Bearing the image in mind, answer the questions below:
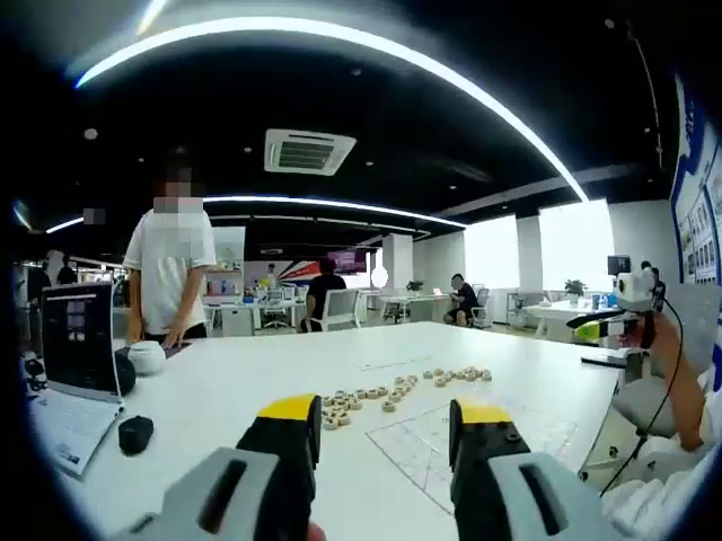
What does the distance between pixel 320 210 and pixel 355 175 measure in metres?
1.949

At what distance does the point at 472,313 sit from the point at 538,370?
12.843 ft

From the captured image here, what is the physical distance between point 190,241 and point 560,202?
217.40 inches

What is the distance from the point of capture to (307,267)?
6025mm

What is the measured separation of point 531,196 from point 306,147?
164.90 inches

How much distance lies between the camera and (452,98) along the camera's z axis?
1.636 m

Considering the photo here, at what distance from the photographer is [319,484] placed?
0.690ft

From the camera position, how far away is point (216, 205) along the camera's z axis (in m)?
3.809

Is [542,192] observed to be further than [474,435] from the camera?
Yes

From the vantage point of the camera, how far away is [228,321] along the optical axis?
2.766 meters

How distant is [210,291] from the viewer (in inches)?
127.69

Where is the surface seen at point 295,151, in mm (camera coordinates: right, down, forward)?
(-897, -1510, 2166)

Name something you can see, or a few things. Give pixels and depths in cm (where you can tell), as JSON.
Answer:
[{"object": "black mouse", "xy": [135, 434]}, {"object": "pale paper chessboard", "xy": [434, 449], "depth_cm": 28.2}, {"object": "white table", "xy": [225, 389], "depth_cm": 44.1}, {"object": "person", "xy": [169, 264]}, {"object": "laptop", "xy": [75, 339]}]

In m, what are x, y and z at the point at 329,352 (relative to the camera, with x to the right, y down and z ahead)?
(-0.170, 0.225, 0.827)

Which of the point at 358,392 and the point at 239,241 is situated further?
the point at 239,241

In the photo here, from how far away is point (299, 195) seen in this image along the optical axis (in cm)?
391.3

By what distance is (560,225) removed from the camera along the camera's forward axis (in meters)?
3.647
